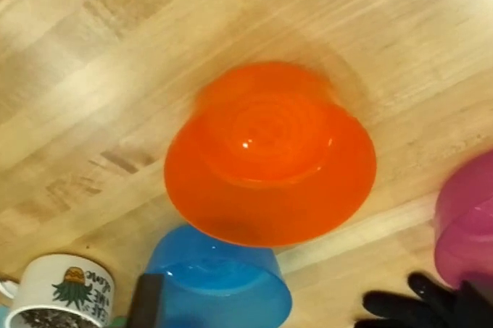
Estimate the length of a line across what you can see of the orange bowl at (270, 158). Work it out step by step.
True size ~ 11.6 cm
Edges: (206, 85), (322, 235)
Size in the image = sqrt((322 - 206)**2 + (235 - 85)**2) = 190 px
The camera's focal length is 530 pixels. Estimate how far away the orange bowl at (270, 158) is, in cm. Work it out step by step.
Depth = focal length * true size / size in the image = 530 * 11.6 / 190 = 32.4 cm
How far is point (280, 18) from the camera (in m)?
0.278
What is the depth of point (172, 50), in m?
0.293
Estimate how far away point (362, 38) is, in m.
0.286
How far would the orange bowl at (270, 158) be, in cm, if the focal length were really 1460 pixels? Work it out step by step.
Depth = focal length * true size / size in the image = 1460 * 11.6 / 190 = 89.1 cm
